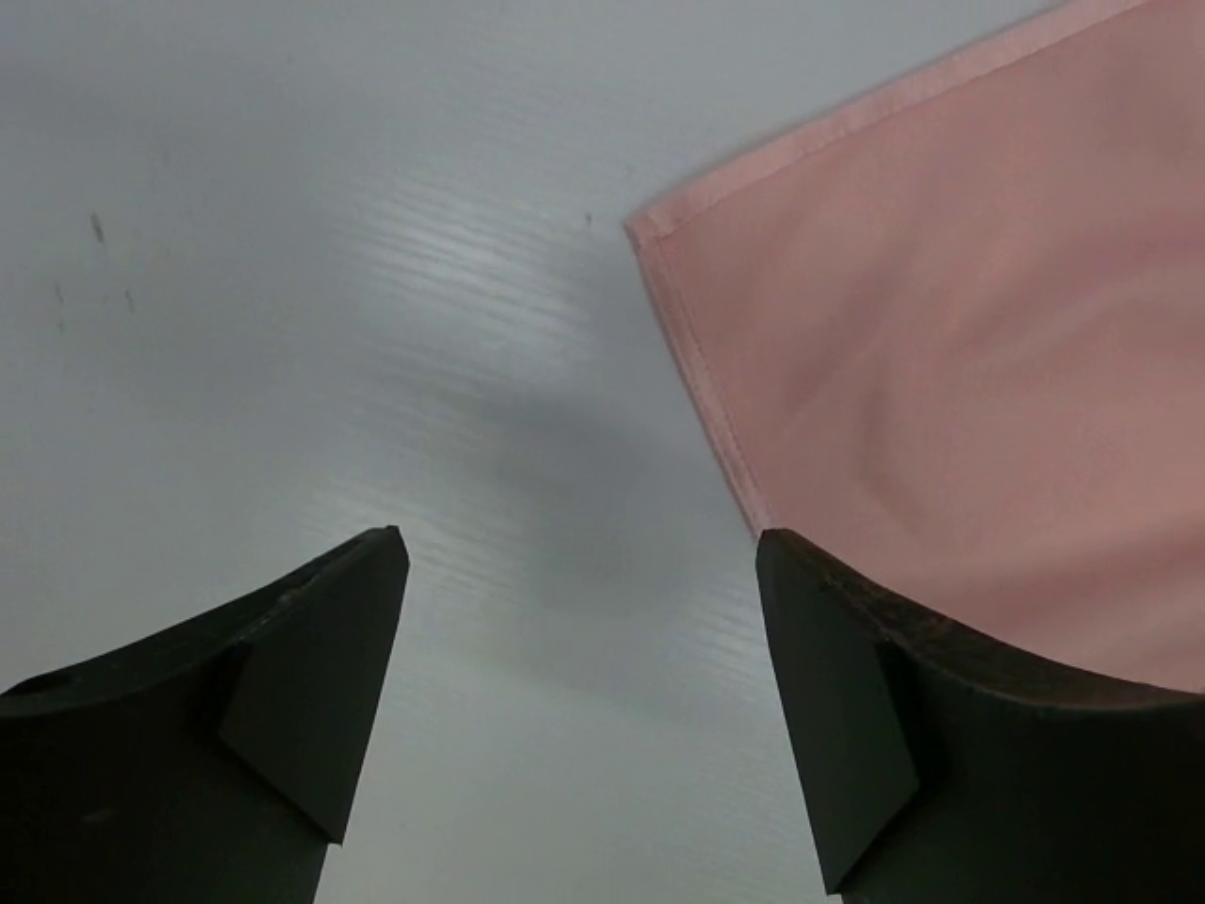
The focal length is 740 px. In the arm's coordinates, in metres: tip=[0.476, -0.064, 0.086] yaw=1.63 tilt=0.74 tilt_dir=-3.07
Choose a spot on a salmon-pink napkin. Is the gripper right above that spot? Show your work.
Salmon-pink napkin: at (931, 306)
Going straight down, the gripper lands at: (590, 482)
Error right in the picture ≈ 0.094 m
Error up in the picture ≈ 0.051 m
Picture right, in the arm's axes = (cos(yaw), sin(yaw)) = (cos(1.63), sin(1.63)) = (-0.059, 0.998)
Picture up, in the arm's axes = (-sin(yaw), cos(yaw)) = (-0.998, -0.059)
Move = error right × picture right + error up × picture up = 0.094 × (-0.059, 0.998) + 0.051 × (-0.998, -0.059) = (-0.056, 0.091) m
Target = tip + move = (0.476, -0.064) + (-0.056, 0.091) = (0.420, 0.027) m
Distance to move = √((-0.056)² + 0.091²) = 0.107 m
Lined up (within 0.02 m)? 0.107 ≥ 0.02, so no
